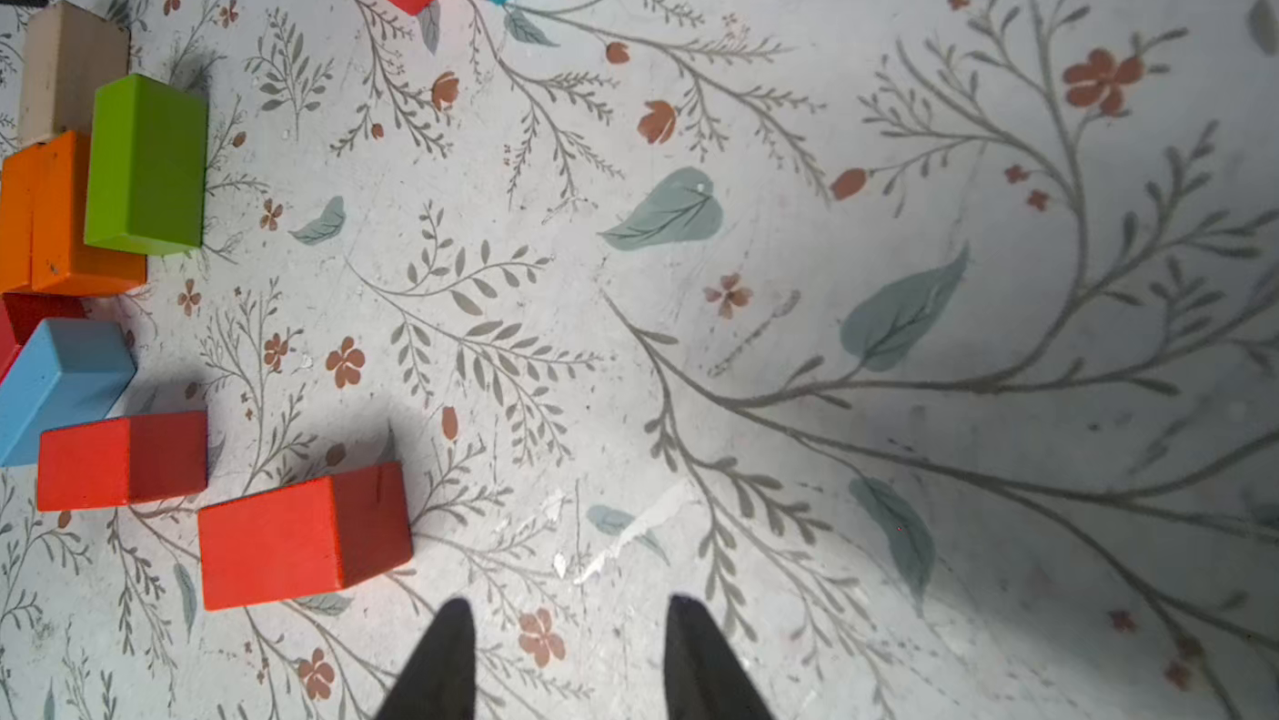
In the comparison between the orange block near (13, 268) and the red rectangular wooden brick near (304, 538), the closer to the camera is the red rectangular wooden brick.
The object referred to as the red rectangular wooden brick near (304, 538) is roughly 6.4 centimeters long.
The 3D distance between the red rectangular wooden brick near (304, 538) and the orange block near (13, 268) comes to 20.1 centimeters.
